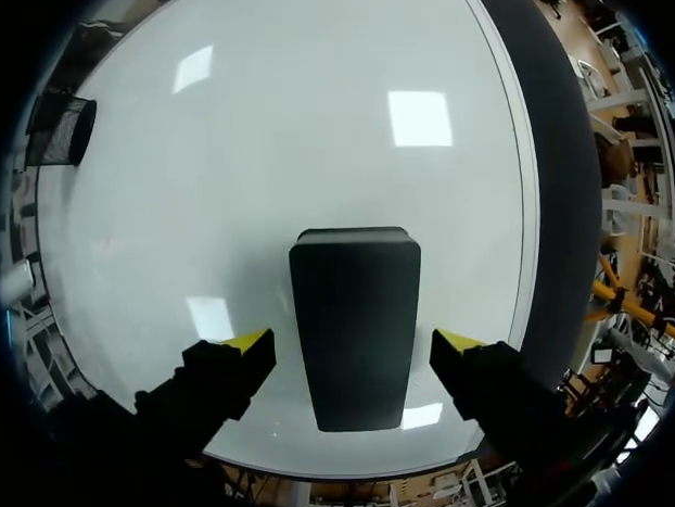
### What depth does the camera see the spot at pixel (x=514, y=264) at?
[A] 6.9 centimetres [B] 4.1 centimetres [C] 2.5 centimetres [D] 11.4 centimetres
D

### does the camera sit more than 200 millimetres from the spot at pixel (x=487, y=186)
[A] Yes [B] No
B

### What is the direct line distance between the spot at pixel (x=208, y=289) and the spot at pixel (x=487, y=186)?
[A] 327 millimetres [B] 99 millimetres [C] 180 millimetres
C

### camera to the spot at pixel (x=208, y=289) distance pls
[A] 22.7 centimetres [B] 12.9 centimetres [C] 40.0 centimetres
B

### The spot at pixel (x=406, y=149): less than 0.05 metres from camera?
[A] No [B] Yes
A

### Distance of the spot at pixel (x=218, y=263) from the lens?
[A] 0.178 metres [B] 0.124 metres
B

